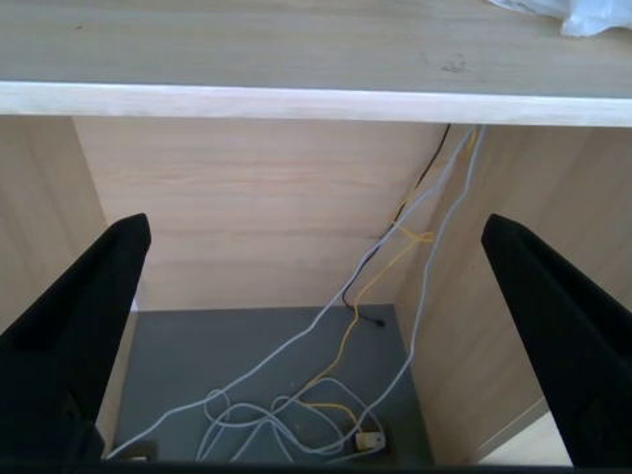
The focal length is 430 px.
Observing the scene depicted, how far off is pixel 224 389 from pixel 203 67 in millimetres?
962

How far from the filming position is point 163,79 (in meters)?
0.196

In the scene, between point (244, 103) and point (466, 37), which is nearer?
point (244, 103)

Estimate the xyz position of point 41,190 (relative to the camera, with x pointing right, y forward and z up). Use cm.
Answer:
(-39.0, 60.3, 6.6)

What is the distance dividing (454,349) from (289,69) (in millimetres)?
820

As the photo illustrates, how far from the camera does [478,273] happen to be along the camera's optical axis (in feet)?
2.723

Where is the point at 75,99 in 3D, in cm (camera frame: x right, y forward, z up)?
(-10.5, 18.6, 6.0)

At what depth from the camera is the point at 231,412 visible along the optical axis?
3.316ft

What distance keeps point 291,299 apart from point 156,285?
13.91 inches

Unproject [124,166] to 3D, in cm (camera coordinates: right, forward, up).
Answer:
(-35.5, 79.9, 13.0)

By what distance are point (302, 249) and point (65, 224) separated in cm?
51.5

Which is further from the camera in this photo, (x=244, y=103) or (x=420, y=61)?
(x=420, y=61)

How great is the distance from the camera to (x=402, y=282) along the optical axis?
1.165 meters

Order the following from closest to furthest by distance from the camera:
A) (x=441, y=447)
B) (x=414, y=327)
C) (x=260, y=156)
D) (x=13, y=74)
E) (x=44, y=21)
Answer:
(x=13, y=74) < (x=44, y=21) < (x=260, y=156) < (x=441, y=447) < (x=414, y=327)

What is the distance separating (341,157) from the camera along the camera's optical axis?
85.7 centimetres

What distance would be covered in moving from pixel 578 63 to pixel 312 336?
97.1cm

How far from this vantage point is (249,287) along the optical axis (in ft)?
3.663

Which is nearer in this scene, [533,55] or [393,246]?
[533,55]

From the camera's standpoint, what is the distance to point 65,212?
68.2 cm

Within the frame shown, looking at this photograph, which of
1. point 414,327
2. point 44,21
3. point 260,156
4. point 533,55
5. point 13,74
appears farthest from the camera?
point 414,327

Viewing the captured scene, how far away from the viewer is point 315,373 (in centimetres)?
109.0

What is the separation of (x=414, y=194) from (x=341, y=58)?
28.94 inches

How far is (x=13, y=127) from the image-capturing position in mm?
539
